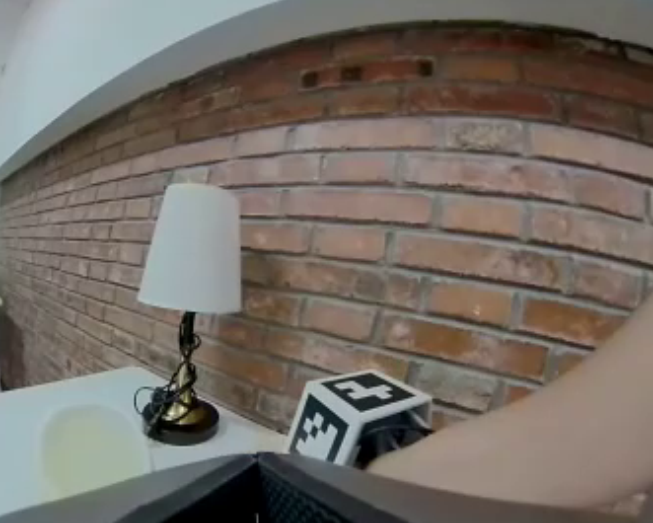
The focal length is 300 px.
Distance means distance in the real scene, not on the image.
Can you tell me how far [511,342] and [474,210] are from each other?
181 millimetres

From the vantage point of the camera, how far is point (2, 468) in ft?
0.545

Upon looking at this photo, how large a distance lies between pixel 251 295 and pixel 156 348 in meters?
0.299

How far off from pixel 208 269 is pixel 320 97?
35.9cm

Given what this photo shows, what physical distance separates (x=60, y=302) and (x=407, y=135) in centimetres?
116.8

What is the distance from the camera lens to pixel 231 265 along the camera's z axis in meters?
0.413

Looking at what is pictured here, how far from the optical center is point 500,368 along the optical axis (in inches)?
14.56

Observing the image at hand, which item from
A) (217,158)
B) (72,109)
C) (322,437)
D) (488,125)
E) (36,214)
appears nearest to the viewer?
(322,437)

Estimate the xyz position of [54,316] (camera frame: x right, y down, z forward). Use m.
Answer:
(-1.016, 0.172, 0.817)

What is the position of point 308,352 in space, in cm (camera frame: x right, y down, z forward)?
(-2.6, 14.5, 46.5)

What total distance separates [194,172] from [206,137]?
3.20 inches

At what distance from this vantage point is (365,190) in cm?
46.8

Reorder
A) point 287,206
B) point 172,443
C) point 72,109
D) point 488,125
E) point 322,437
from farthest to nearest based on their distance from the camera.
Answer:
1. point 72,109
2. point 287,206
3. point 488,125
4. point 172,443
5. point 322,437

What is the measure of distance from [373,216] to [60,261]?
1.084 metres

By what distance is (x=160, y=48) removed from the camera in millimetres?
476

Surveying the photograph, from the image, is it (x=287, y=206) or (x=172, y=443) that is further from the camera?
(x=287, y=206)

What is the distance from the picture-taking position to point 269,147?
0.538 meters

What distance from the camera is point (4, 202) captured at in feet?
4.064

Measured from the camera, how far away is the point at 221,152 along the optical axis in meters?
0.578

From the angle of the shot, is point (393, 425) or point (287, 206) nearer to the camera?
point (393, 425)

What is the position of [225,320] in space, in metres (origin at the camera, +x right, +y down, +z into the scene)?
(-0.188, 0.109, 0.529)

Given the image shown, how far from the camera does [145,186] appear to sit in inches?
26.03

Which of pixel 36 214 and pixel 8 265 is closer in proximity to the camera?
pixel 36 214
